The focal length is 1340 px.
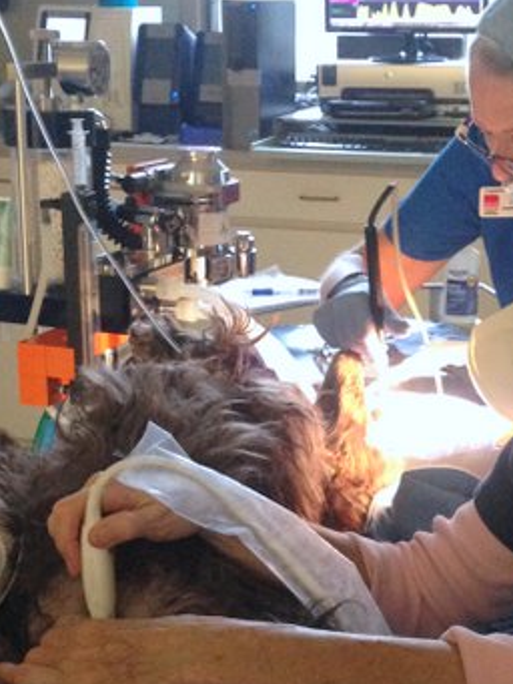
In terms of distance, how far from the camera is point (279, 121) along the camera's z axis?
413 cm

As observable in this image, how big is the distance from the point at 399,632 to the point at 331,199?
2627mm

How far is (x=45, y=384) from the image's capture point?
1829mm

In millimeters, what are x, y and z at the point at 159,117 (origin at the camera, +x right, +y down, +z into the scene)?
(-296, -687, 4224)

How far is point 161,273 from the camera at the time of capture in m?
1.84

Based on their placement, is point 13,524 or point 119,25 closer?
point 13,524

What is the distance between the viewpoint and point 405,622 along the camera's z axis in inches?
52.5

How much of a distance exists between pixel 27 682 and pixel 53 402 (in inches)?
30.3

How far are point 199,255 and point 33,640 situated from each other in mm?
817

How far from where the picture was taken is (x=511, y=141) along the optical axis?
1883mm

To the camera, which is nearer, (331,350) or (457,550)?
(457,550)

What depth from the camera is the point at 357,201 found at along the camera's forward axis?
3.86 meters

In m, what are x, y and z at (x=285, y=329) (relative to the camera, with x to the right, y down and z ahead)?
(0.05, -0.02, 2.24)

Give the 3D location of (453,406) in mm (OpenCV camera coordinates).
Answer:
(267, 87, 1800)

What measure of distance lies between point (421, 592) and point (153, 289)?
0.66 m

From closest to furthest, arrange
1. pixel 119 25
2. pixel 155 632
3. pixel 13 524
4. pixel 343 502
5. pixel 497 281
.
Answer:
pixel 155 632
pixel 13 524
pixel 343 502
pixel 497 281
pixel 119 25

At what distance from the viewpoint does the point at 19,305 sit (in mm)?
1831

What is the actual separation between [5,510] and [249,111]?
2.79m

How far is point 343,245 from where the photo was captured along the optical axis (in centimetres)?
388

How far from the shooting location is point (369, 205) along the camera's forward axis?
3823 mm

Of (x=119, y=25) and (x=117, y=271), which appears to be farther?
(x=119, y=25)

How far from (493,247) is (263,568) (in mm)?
1112

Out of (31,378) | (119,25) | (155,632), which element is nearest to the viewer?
(155,632)
